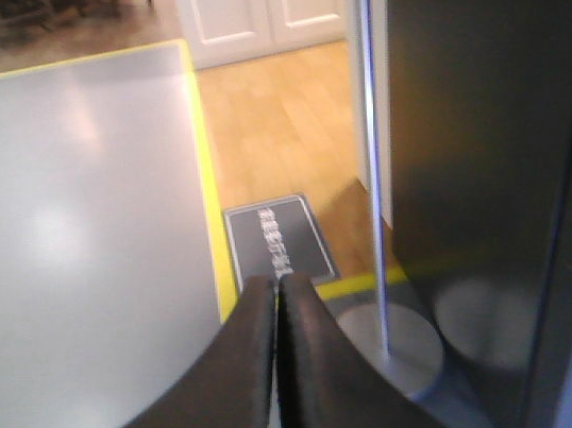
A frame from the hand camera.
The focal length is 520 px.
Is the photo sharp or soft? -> The photo looks soft and slightly blurry.
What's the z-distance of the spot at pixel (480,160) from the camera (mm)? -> 851 mm
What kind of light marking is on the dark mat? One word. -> lettering
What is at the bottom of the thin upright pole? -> A round, flat base is at the bottom of the pole.
